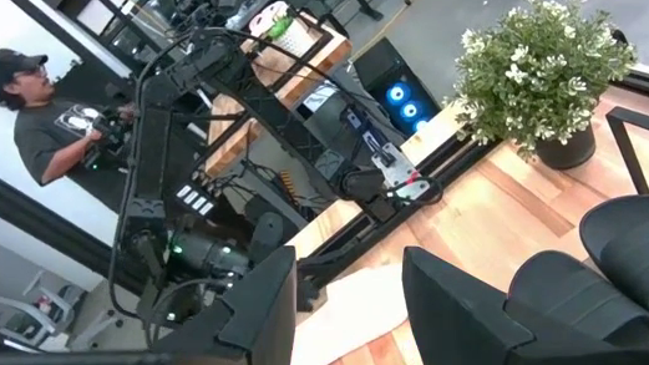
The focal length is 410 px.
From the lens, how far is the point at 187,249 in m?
0.517

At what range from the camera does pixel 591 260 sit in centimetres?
40.0

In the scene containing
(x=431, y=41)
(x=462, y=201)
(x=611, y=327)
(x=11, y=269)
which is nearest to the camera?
(x=611, y=327)

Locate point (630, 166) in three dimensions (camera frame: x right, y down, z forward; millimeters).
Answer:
(270, -14, 356)

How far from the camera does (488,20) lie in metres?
2.649

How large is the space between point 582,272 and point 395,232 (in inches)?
13.62

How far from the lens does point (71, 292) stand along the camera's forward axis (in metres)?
3.510

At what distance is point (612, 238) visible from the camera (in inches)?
13.82

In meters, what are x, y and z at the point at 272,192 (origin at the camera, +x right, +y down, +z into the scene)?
(-0.234, 0.045, 1.818)

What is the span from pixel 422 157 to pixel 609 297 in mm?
449

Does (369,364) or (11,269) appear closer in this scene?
(369,364)

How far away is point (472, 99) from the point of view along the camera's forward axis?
478 millimetres

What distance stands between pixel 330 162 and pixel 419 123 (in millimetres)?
1513

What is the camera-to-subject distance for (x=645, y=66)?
21.15 inches

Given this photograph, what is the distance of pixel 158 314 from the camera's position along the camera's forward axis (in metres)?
0.494

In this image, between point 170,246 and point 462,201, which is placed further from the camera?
point 462,201

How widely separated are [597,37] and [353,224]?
0.449 meters
